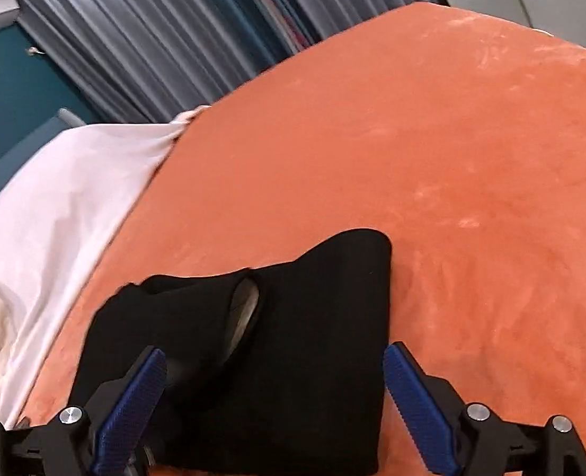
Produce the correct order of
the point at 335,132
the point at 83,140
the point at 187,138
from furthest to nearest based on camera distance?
the point at 187,138, the point at 83,140, the point at 335,132

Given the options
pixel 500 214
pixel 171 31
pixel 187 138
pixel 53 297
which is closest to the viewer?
pixel 500 214

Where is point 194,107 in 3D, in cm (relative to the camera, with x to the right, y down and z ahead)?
(-65.2, -89.0, 200.3)

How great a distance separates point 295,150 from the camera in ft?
1.633

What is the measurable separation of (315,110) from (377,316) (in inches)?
19.81

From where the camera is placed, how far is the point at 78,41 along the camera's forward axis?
160.2 cm

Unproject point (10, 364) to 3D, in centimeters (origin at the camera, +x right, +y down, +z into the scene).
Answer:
(-64.6, 28.0, 48.7)

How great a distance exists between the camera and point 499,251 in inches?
7.49

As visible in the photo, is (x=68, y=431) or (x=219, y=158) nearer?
(x=68, y=431)

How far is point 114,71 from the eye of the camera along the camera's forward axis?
1.804 meters

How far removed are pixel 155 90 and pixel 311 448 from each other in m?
2.300

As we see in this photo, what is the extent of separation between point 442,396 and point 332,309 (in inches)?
4.82

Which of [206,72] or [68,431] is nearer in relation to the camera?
[68,431]

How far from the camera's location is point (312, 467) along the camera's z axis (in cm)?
13.7

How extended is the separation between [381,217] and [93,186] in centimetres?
92.4

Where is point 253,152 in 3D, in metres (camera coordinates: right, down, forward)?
(-0.074, -0.163, 0.602)

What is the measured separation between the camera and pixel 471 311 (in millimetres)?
174

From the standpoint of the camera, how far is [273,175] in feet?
1.555

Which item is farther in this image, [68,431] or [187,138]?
[187,138]

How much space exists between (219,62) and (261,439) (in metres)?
2.099

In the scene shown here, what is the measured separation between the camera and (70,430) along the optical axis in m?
0.057

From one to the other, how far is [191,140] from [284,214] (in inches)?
34.44

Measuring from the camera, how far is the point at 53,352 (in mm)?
522
